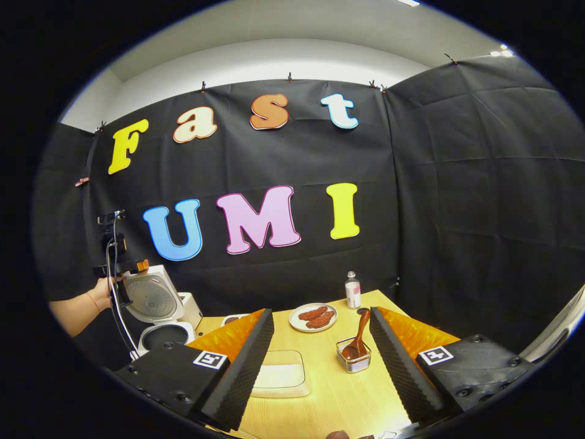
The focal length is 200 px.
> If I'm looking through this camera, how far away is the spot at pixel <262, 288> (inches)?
35.9
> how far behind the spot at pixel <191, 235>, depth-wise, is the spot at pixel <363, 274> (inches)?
5.6
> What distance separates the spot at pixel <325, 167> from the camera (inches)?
36.2
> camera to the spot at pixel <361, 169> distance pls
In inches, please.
37.5
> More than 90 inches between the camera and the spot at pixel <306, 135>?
Nope
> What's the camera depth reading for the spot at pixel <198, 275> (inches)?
33.6
